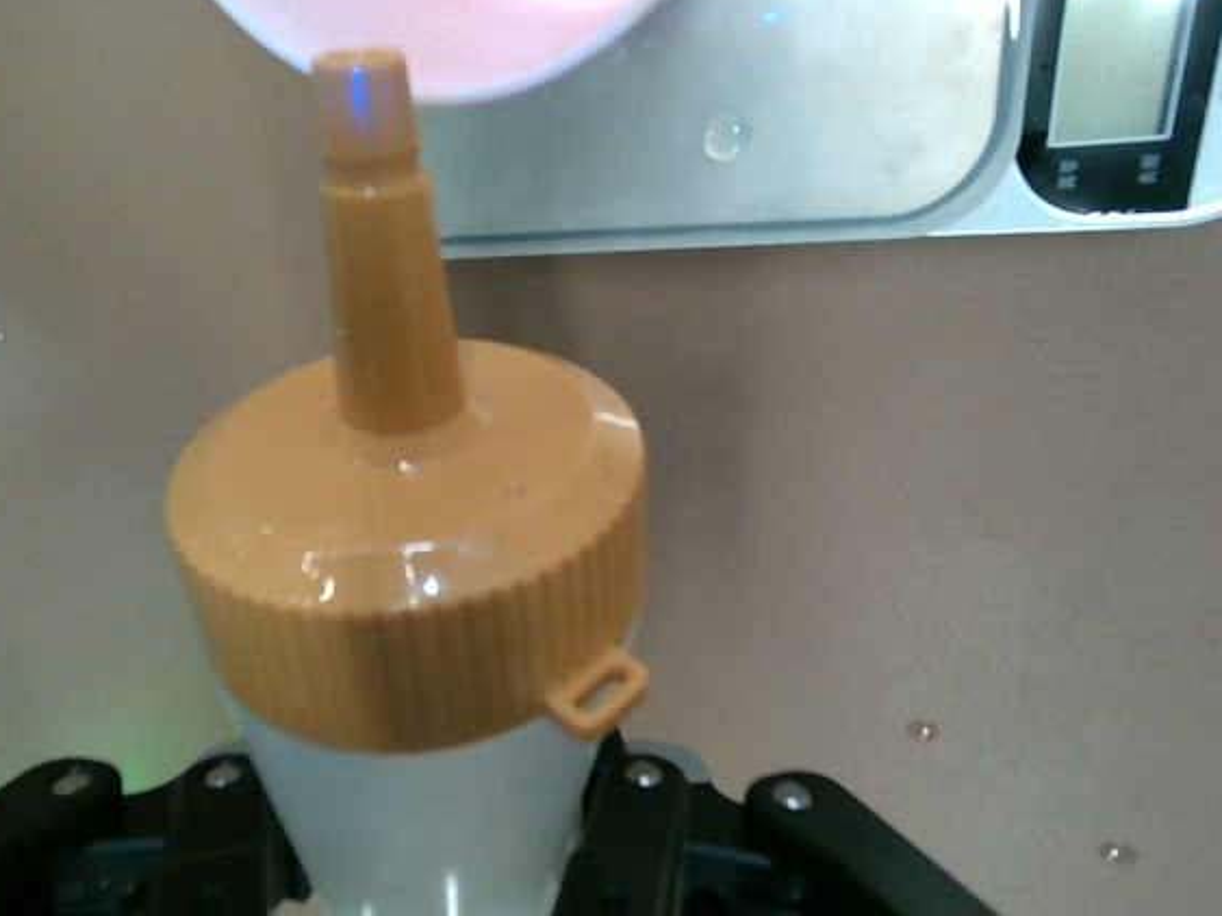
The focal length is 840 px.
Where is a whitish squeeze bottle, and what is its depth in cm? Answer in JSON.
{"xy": [411, 589], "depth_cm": 6.8}
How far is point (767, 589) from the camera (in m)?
0.256
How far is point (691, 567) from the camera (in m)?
0.261
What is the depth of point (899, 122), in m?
0.163
